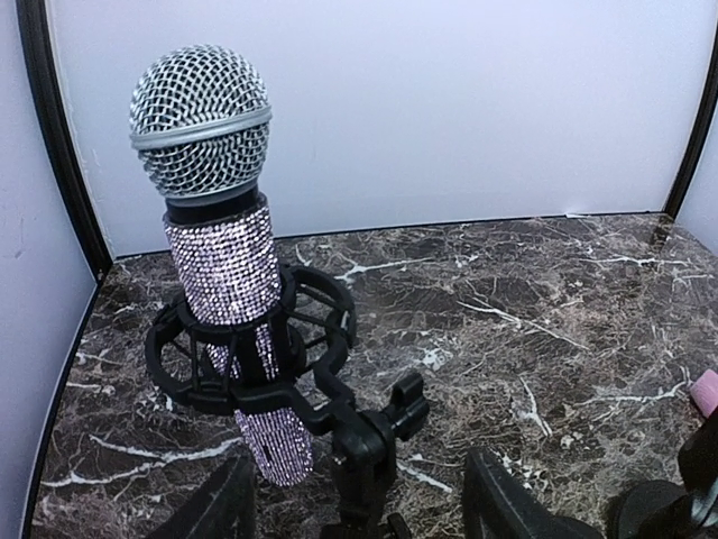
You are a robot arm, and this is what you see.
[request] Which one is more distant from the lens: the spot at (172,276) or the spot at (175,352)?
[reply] spot at (172,276)
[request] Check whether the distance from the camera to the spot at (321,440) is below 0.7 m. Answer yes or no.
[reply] yes
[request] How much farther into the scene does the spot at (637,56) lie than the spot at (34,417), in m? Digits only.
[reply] 0.169
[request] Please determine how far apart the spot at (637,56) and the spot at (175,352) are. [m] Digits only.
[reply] 0.846
